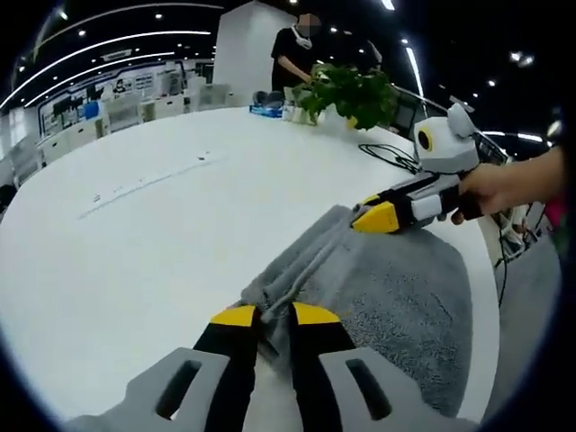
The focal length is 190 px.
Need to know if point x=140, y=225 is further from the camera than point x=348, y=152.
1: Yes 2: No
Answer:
2
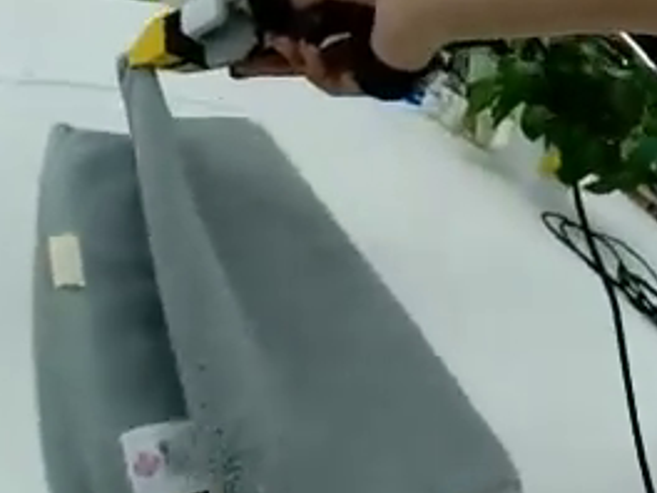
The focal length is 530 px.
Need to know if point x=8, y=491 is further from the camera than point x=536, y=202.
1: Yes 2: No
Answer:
2
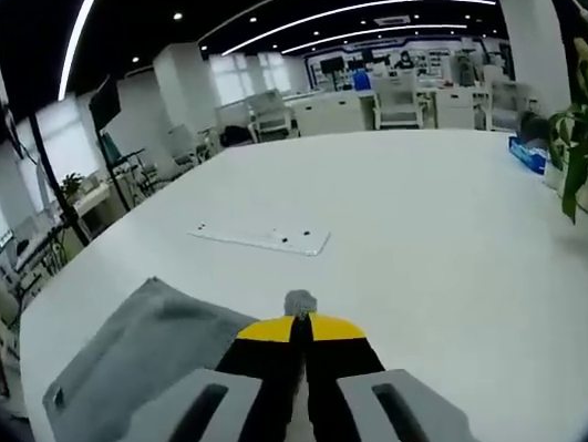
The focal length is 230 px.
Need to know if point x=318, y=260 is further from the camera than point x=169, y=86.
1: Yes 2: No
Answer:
2
